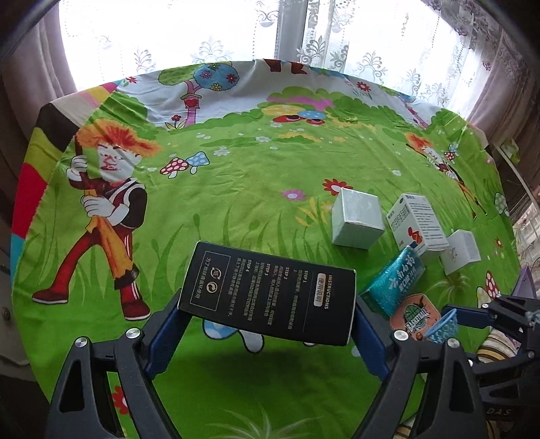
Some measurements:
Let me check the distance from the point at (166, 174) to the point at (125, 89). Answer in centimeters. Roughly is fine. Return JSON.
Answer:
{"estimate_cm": 24}
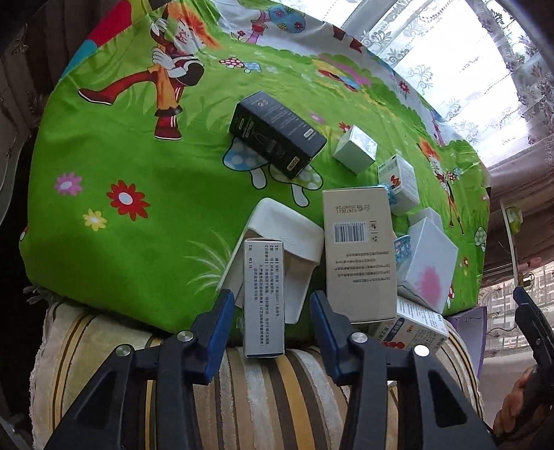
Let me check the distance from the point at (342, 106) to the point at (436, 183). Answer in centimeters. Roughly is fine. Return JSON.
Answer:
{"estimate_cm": 28}
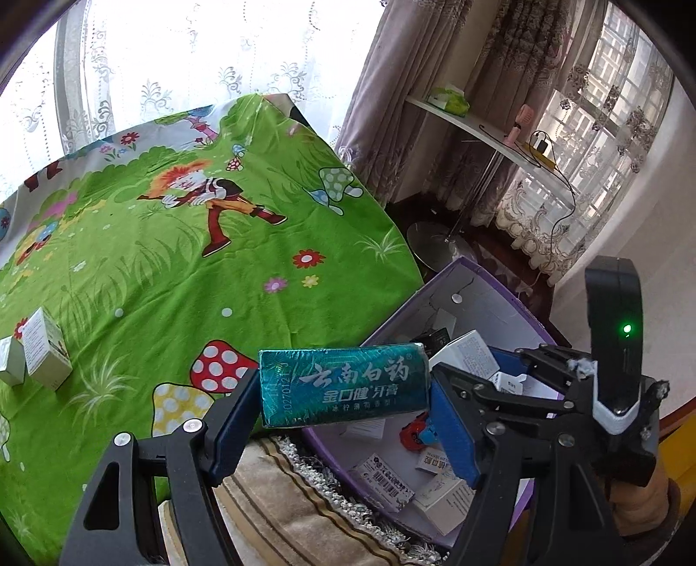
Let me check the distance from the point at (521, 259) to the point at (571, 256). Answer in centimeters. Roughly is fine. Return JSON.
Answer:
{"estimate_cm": 34}
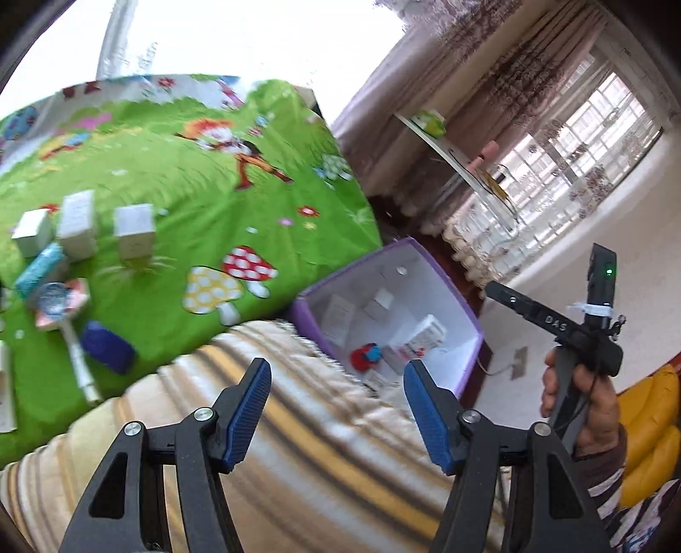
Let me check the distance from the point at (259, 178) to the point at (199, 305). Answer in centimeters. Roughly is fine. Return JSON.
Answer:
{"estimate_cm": 24}
